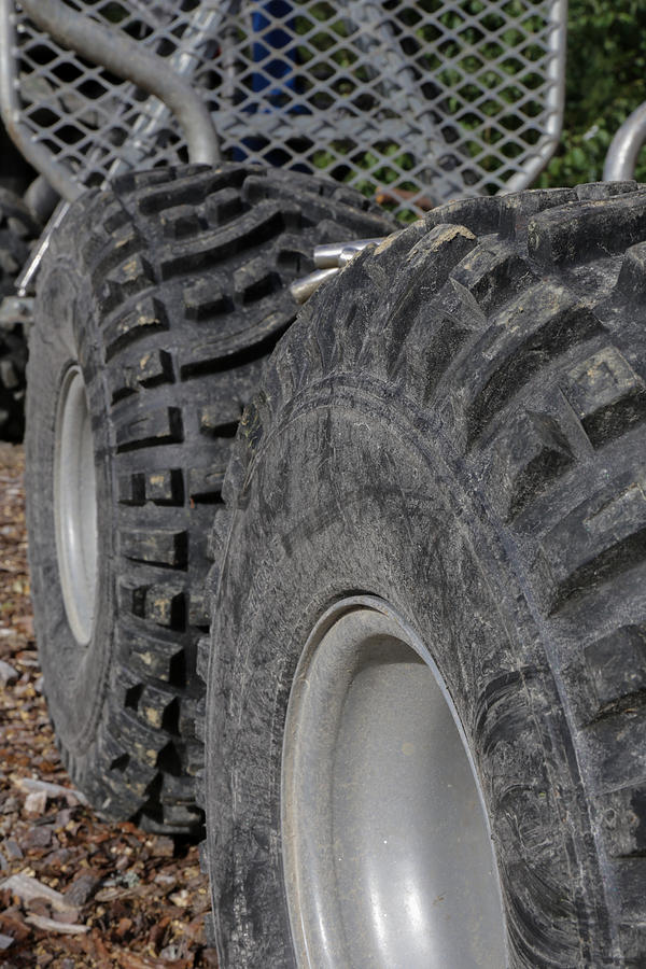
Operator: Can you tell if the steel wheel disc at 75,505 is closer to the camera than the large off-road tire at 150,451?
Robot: No
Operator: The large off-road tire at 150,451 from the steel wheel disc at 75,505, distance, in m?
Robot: Approx. 0.357 m
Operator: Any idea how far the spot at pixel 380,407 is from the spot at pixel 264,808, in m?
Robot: Approx. 0.294 m
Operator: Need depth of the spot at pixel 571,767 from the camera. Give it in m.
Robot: Approx. 0.794 m
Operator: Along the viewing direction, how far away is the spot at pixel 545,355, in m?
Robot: Approx. 0.830 m
